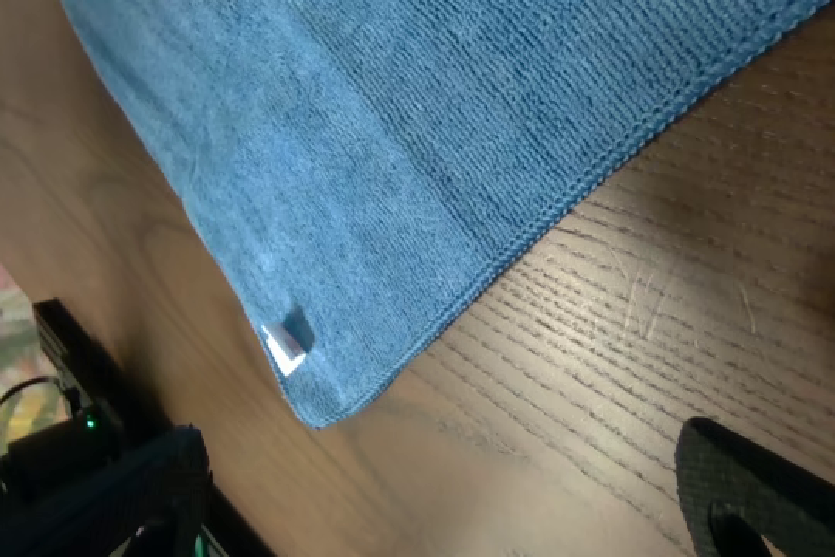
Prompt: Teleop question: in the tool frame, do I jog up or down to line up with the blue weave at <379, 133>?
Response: Up.

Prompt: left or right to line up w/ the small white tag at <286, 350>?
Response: Left.

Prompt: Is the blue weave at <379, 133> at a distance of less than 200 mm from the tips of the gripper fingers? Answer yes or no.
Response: Yes.

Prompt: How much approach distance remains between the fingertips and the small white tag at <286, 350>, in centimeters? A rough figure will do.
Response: 13 cm.

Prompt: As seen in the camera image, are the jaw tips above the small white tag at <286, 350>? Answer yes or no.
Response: No.

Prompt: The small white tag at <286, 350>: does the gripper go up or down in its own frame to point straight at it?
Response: Down.

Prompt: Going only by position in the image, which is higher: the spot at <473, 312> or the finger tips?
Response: The spot at <473, 312>.

